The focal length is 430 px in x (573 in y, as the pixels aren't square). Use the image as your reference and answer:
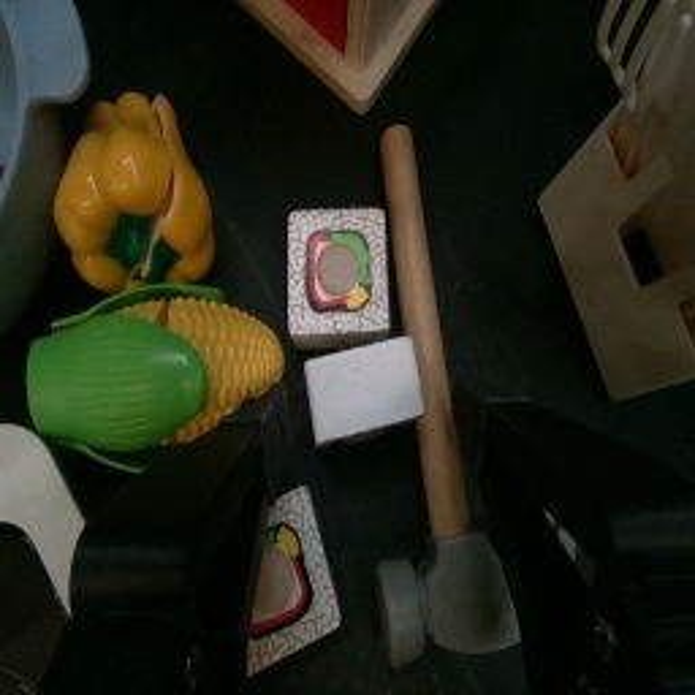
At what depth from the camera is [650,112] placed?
124mm

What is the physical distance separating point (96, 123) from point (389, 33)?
12.7 cm

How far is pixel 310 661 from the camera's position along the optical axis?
0.157m

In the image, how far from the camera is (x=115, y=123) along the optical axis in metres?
0.156

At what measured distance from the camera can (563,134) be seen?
20.5 centimetres

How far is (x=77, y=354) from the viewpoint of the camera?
0.134 meters

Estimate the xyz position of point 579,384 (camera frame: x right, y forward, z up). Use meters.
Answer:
(0.099, 0.182, -0.012)

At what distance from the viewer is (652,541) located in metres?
0.071

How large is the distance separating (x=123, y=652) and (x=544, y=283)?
0.599ft

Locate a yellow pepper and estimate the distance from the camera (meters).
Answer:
(131, 185), 0.138 meters

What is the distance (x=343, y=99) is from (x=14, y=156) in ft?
0.419

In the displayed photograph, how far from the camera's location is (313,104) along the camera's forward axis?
19.9 centimetres

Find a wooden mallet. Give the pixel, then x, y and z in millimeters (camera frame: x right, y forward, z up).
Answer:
(422,327), at (28, 167, 5)

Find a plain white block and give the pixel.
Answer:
(362, 395)

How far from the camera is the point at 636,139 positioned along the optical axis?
0.139m

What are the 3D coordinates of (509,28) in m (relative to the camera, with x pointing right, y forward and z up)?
(0.081, 0.215, 0.121)

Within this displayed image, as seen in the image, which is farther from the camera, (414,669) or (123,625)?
(414,669)

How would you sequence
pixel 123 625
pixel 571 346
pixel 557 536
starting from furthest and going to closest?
pixel 571 346 → pixel 557 536 → pixel 123 625

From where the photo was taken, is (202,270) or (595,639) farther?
(202,270)

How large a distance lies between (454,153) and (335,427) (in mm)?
119
